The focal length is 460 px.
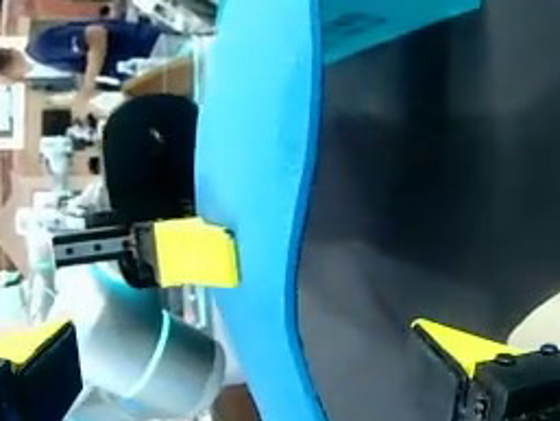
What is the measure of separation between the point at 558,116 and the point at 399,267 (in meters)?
0.253

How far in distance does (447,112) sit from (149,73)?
1215 mm

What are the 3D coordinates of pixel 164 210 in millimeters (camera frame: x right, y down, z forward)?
(-65, 1, 252)

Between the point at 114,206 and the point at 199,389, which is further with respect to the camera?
the point at 199,389

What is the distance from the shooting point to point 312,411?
0.470ft

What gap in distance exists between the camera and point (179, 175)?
0.259 metres

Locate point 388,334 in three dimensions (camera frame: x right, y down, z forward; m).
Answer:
(0.129, 0.148, 0.518)

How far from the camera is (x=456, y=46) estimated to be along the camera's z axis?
382 mm

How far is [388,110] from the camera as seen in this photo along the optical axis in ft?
1.619

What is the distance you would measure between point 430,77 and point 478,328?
0.243 meters

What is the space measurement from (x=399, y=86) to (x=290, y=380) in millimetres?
393

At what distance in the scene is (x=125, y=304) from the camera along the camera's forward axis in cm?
38.8

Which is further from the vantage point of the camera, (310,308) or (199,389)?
(310,308)

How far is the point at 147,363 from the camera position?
38.6 cm

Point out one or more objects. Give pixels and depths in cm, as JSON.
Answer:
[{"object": "insole", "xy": [269, 214], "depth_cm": 14.0}]

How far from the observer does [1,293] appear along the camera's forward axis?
1.788 metres

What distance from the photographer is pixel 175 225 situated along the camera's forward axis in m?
0.179

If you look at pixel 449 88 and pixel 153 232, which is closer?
pixel 153 232
